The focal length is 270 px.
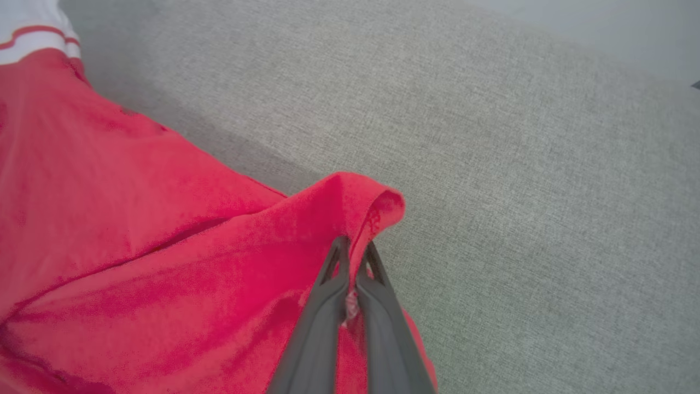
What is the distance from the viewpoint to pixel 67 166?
0.487 ft

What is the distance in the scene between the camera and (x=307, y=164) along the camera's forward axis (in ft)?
0.557

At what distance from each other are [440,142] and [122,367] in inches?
8.45

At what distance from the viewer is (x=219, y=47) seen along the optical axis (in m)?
0.200

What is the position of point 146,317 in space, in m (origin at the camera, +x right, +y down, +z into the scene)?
(-0.106, 0.064, 0.138)

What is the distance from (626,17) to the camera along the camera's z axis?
28.4 cm

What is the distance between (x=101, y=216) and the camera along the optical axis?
0.483 feet

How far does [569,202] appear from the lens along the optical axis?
15.9 centimetres

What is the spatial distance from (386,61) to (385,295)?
6.67 inches

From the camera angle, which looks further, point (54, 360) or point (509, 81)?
point (509, 81)

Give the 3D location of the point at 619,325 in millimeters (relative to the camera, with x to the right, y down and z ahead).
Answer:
(150, 72, 143)

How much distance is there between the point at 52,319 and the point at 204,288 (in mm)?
88

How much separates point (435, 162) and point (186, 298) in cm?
15.9

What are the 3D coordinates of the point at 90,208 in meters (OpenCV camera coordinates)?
(-0.146, 0.007, 0.148)

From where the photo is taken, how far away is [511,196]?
6.33 inches

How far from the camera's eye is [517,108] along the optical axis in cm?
17.7

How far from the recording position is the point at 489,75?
7.29 inches

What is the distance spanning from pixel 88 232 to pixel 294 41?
17.8cm

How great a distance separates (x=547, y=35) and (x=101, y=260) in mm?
326
